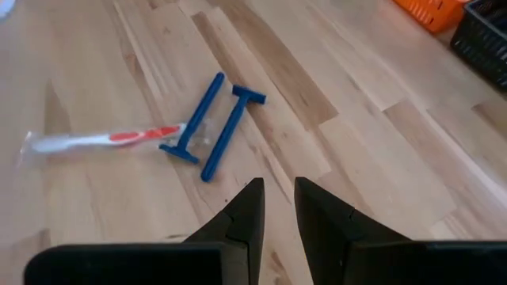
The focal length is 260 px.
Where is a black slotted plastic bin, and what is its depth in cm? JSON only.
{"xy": [479, 39], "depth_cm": 28.4}
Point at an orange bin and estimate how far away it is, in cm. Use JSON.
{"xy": [437, 14], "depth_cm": 31.1}
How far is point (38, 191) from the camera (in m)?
0.25
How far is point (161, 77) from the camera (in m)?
0.31
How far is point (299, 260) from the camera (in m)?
0.22
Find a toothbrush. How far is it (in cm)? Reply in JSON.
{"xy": [51, 145], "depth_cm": 26.5}
